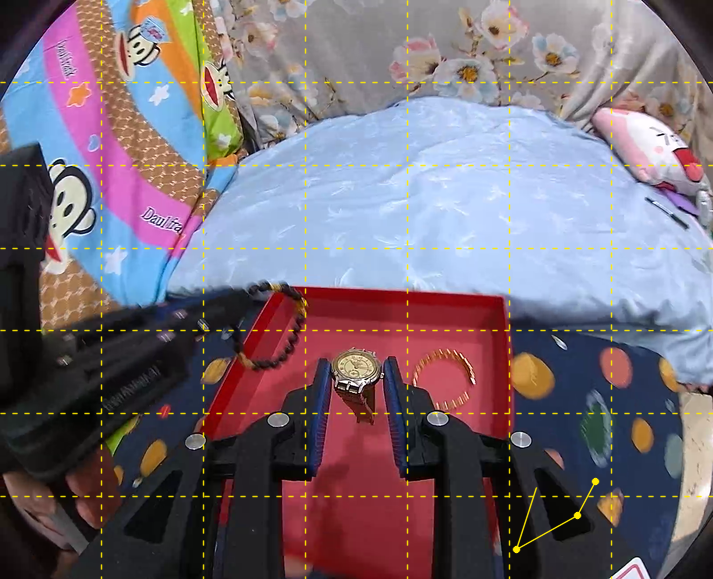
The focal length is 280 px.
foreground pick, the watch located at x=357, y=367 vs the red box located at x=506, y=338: The watch
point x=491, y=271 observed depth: 0.27 m
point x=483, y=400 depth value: 0.22 m
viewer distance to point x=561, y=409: 0.19 m
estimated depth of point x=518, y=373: 0.22 m
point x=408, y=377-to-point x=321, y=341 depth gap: 0.05 m
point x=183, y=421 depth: 0.26 m
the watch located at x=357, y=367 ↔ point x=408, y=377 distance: 0.14 m
